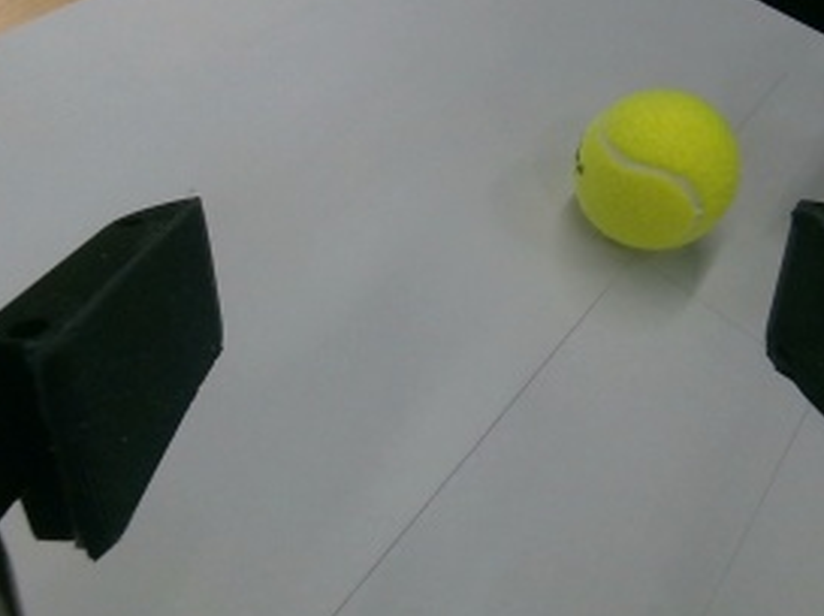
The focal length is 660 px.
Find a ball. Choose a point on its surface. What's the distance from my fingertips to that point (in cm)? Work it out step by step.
Where the fingertips would meet: at (481, 261), depth ≈ 10.8 cm
Ball: at (656, 167), depth ≈ 24.8 cm
Ahead = object depth − fingertip depth = 24.8 − 10.8 = 14.0 cm
Right of the fingertips ≈ 7.2 cm
Down from the fingertips ≈ -4.2 cm
Distance = √(ahead² + right² + down²) = √(14.0² + 7.2² + (-4.2)²) = 16.3 cm
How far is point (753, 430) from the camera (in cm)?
25.5
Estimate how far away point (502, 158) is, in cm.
31.6
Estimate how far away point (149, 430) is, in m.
0.080
